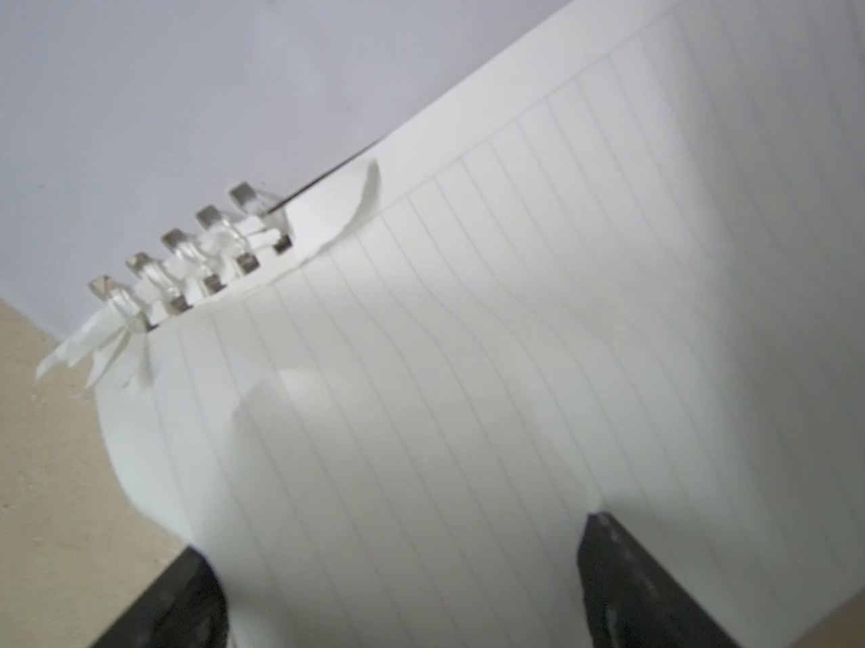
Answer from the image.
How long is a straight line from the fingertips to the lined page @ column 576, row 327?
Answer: Roughly 56 mm.
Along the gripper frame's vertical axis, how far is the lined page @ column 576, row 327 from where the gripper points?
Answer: 38 mm up.
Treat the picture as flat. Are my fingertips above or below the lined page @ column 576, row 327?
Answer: Below.
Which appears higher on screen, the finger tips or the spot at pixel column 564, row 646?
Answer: The finger tips.
